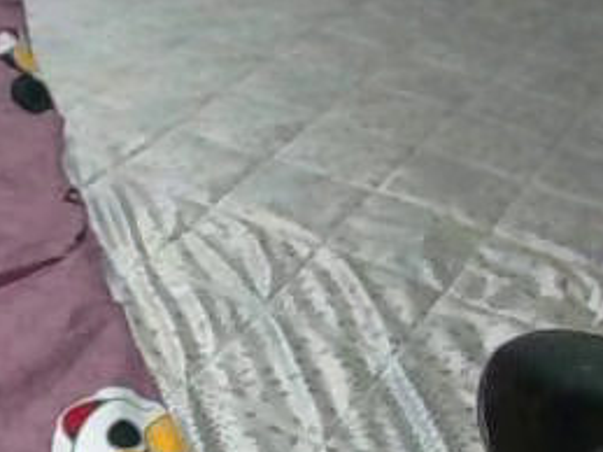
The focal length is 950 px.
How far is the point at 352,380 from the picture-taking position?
0.603 meters

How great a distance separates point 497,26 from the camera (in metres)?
1.138

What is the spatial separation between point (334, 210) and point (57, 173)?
217mm

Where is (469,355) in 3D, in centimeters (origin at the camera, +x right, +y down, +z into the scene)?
(10.7, 8.5, 64.2)

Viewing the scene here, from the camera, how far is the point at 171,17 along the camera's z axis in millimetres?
1031

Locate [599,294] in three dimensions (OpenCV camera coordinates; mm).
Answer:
(209, 51, 726)

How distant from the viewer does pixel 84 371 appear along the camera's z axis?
20.99 inches

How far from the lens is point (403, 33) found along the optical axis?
108.0cm

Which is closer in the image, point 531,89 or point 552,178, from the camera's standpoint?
point 552,178

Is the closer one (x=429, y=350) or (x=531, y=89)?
(x=429, y=350)

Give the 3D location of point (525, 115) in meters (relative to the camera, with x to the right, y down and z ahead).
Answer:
(0.204, -0.101, 0.955)

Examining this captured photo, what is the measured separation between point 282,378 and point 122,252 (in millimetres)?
160

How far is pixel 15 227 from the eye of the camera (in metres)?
0.639

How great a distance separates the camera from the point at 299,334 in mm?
631

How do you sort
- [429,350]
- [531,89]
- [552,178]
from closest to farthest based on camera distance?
1. [429,350]
2. [552,178]
3. [531,89]

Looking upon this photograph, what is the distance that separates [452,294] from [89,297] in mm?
261

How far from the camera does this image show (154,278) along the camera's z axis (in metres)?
0.656

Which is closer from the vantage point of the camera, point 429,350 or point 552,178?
point 429,350

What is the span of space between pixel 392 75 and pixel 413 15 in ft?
0.560

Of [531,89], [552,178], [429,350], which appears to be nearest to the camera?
[429,350]

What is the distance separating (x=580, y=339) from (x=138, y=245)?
1.979 feet

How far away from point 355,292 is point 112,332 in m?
0.188

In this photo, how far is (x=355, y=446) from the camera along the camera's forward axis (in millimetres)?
557
